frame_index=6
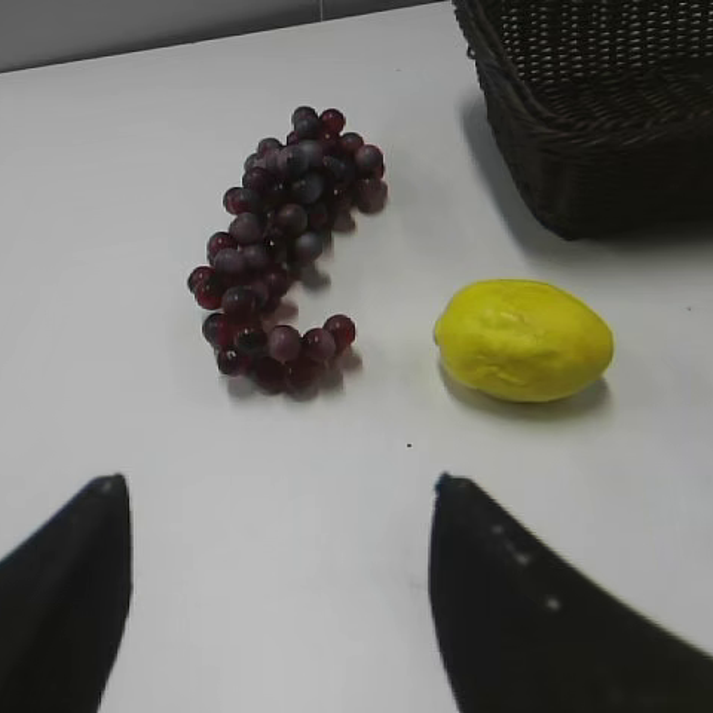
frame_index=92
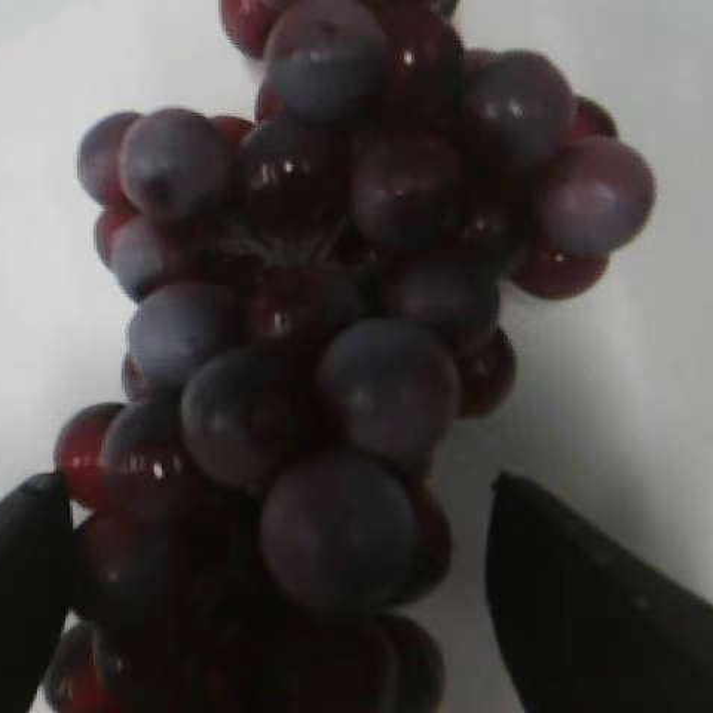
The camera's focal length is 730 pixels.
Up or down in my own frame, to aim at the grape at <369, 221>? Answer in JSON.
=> {"value": "up"}
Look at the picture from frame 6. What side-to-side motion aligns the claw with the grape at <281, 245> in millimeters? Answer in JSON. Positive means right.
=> {"right_mm": 5}
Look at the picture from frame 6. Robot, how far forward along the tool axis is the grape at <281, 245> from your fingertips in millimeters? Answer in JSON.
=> {"value_mm": 389}
